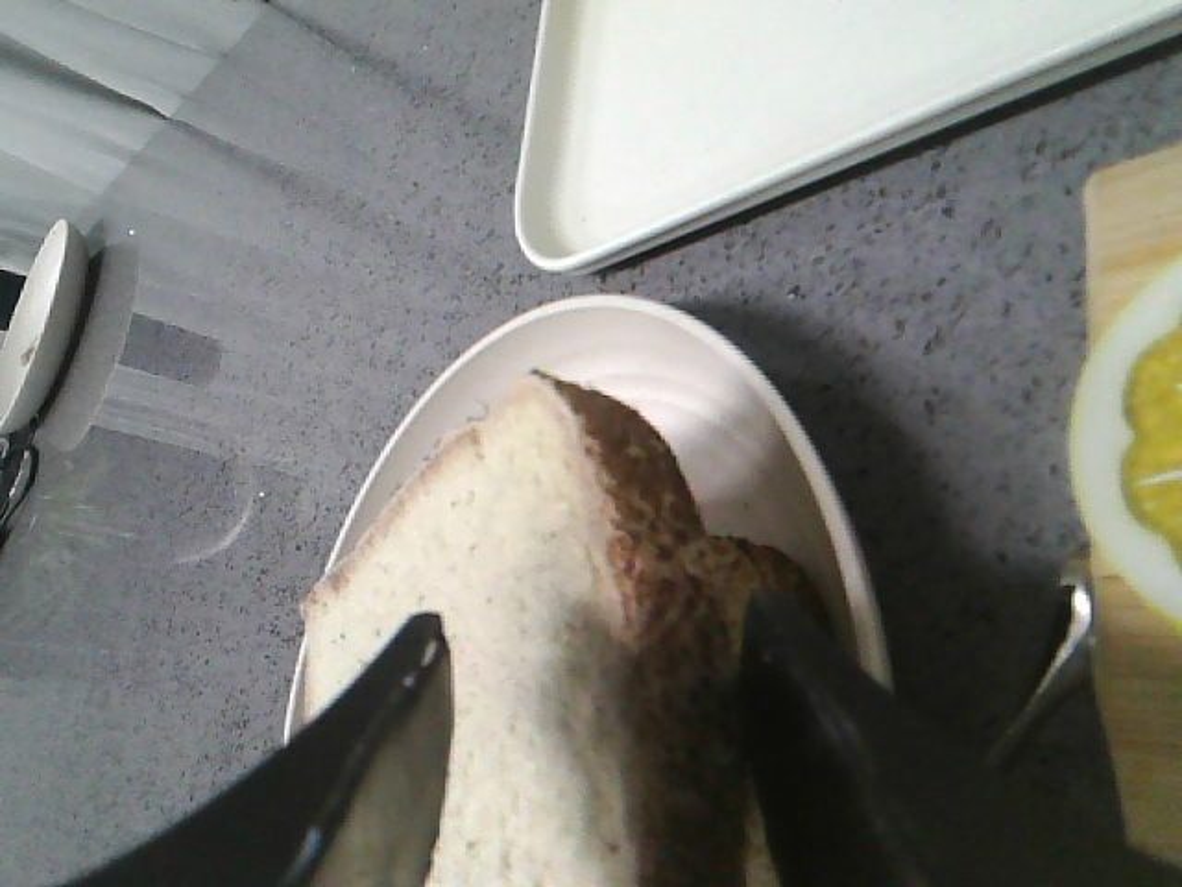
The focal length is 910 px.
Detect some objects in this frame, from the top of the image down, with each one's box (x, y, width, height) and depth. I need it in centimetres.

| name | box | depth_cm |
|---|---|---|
| white rectangular tray | [515, 0, 667, 272] | 25.9 |
| wooden cutting board | [1084, 146, 98, 717] | 13.8 |
| white plate | [0, 220, 87, 214] | 87.8 |
| white plate | [327, 296, 563, 388] | 18.2 |
| bread slice | [303, 375, 500, 512] | 12.3 |
| metal utensil | [986, 553, 109, 214] | 12.9 |

